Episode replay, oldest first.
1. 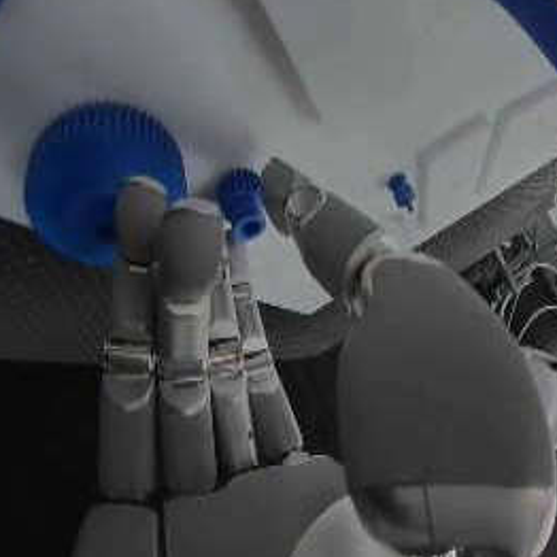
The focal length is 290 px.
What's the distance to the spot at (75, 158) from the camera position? 2.9 inches.
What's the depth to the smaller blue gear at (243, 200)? 4.8 inches.
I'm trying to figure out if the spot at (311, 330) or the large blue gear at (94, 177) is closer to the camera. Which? The large blue gear at (94, 177).
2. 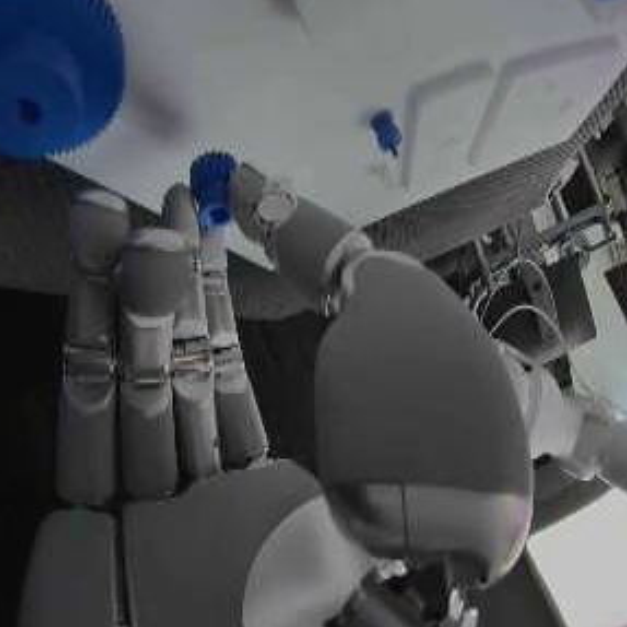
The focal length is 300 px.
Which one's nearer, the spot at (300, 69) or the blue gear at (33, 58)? The blue gear at (33, 58).
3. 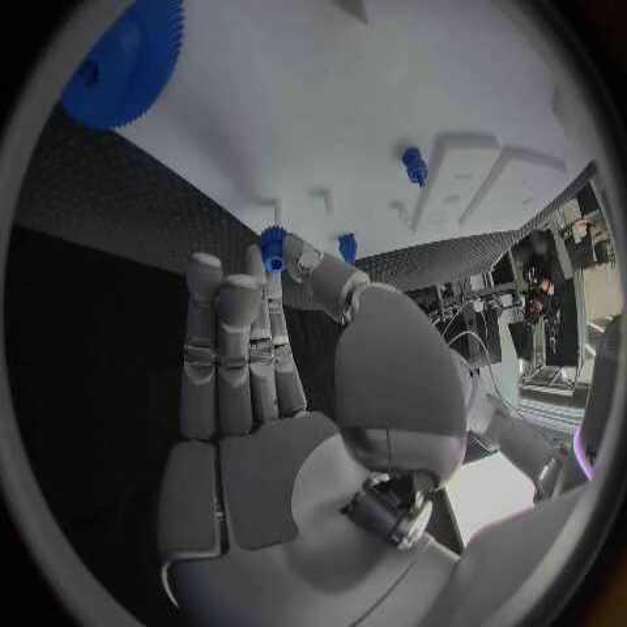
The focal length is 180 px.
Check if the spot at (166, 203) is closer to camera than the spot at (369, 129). No.
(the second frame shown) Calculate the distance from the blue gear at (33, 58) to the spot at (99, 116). 1.3 inches.
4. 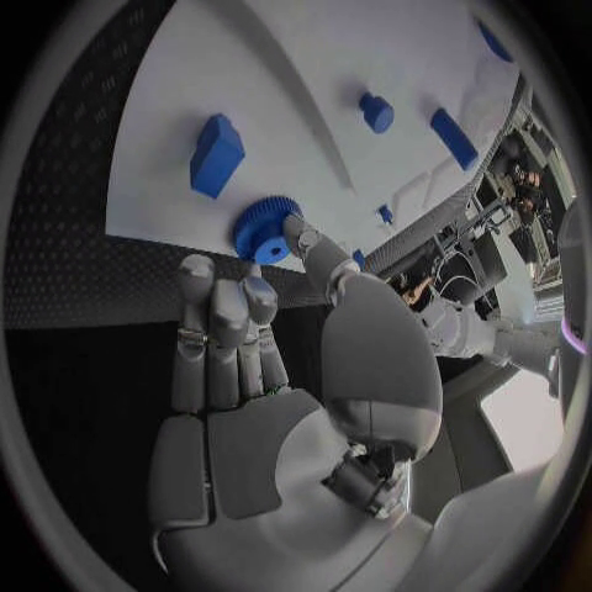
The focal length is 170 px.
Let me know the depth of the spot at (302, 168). 3.9 inches.
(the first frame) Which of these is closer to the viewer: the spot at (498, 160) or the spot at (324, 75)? The spot at (324, 75).
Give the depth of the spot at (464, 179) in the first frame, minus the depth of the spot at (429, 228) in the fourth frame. -7.9 inches.
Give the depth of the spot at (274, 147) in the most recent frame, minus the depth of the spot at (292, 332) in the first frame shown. -14.0 inches.
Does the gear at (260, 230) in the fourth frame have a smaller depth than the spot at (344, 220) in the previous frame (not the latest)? Yes.
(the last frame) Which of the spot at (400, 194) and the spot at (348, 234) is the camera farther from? The spot at (348, 234).
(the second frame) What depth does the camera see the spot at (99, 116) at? 2.7 inches.
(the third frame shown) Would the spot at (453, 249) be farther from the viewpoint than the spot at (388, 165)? Yes.
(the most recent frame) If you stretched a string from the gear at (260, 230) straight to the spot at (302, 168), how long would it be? 1.9 inches.
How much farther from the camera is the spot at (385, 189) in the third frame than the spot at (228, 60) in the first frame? 1.7 inches.
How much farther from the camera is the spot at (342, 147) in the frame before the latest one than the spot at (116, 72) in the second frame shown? 1.1 inches.
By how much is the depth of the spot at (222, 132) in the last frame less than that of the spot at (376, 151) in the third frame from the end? 5.6 inches.
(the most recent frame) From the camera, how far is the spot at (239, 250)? 5.1 inches.
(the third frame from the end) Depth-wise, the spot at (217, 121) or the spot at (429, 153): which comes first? The spot at (217, 121).
